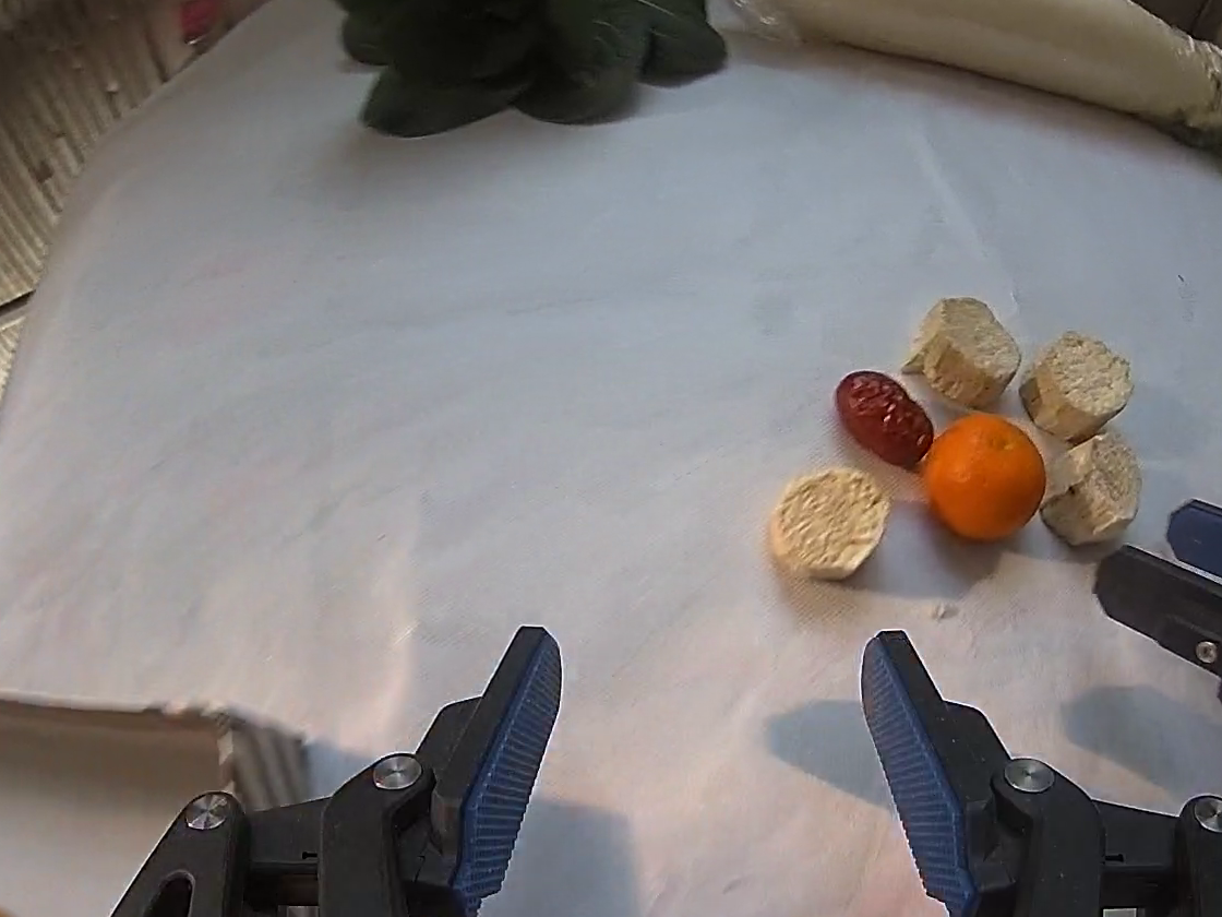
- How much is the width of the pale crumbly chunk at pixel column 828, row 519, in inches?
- 1.0in
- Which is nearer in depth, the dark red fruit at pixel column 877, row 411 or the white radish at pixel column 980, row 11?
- the dark red fruit
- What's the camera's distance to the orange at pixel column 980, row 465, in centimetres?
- 15.3cm
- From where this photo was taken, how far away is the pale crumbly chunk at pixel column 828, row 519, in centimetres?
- 15.4cm
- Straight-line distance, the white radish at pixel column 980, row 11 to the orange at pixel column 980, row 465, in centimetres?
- 24.5cm
